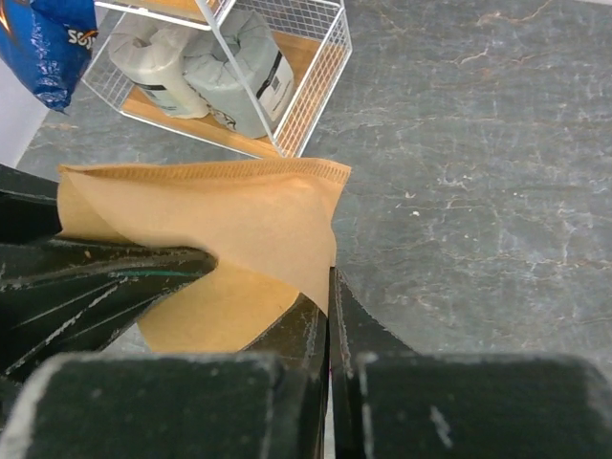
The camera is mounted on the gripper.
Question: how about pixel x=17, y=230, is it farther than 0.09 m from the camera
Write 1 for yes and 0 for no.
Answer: 1

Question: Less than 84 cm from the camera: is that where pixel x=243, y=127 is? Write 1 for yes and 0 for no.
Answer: 1

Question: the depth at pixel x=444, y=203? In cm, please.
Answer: Pixel x=444, y=203 sits 48 cm from the camera.

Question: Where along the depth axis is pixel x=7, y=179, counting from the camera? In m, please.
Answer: In this image, the depth of pixel x=7, y=179 is roughly 0.15 m.

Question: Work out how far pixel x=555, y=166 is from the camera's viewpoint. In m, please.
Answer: Relative to the camera, pixel x=555, y=166 sits at a depth of 0.46 m.

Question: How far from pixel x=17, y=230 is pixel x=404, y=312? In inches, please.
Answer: In the real scene, pixel x=404, y=312 and pixel x=17, y=230 are separated by 15 in, point to point.

